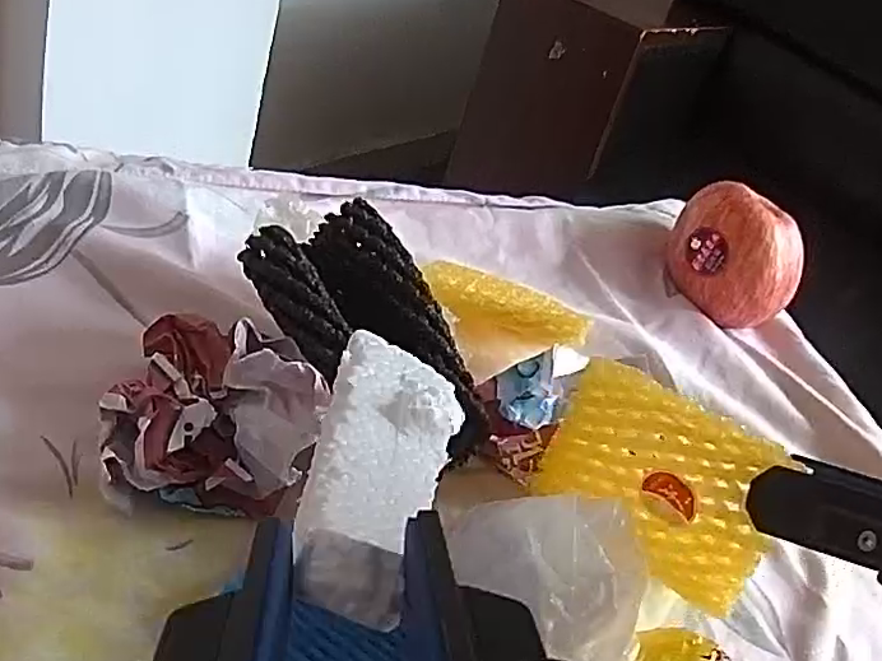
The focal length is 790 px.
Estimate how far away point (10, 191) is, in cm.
33.8
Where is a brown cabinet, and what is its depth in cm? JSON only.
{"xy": [549, 78], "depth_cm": 85.0}
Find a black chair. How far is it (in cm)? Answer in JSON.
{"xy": [868, 91], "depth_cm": 99.6}
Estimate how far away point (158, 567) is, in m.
0.222
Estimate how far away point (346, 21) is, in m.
1.217
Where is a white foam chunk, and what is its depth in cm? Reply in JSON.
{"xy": [384, 447], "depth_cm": 15.7}
